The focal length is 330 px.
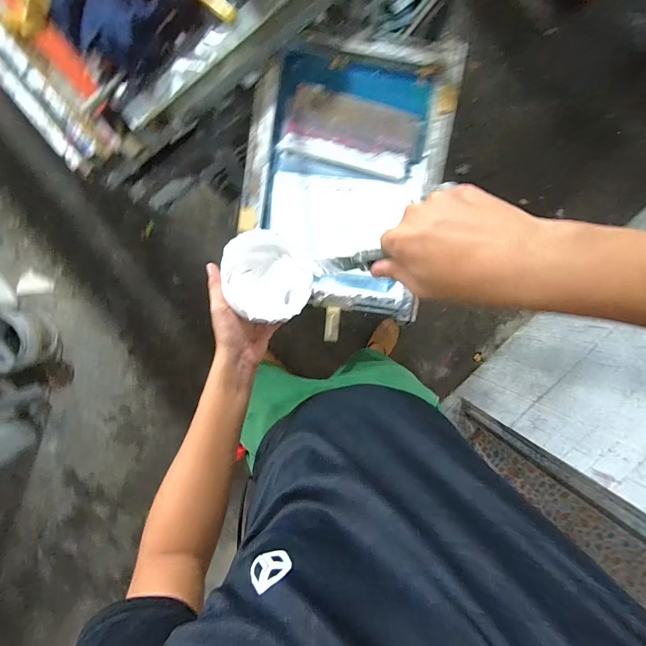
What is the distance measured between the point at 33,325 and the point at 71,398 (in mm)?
351

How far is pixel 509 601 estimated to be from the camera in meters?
0.191

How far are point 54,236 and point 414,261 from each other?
1725 millimetres

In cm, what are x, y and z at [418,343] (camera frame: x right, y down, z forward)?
(39.2, 8.1, 142.9)

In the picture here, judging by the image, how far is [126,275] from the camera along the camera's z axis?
1.402m

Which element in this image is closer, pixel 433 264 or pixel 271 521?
pixel 433 264

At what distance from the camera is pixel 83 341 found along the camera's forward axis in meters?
1.385

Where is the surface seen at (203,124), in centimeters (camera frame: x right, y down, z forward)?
(-24.7, -40.7, 65.1)

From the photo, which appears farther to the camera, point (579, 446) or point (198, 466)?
point (579, 446)

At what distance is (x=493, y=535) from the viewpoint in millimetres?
230

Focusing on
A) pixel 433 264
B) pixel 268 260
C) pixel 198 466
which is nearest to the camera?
pixel 433 264

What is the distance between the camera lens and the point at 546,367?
115.8cm

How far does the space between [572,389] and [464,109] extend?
56.19 inches

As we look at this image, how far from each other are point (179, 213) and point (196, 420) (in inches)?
47.89

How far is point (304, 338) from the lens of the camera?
1386 millimetres

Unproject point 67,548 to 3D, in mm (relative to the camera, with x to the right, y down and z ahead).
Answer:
(-1184, 1035, 1511)

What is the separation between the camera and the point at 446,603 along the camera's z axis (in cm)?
20.0

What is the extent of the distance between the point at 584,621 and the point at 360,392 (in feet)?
0.926

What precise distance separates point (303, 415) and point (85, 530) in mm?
1769

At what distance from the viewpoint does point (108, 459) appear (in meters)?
1.445

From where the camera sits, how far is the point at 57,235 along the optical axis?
4.542ft

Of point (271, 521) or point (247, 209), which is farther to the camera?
point (247, 209)

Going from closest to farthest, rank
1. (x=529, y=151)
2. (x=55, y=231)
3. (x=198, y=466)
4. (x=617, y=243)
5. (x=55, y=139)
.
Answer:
(x=617, y=243) < (x=198, y=466) < (x=55, y=139) < (x=55, y=231) < (x=529, y=151)
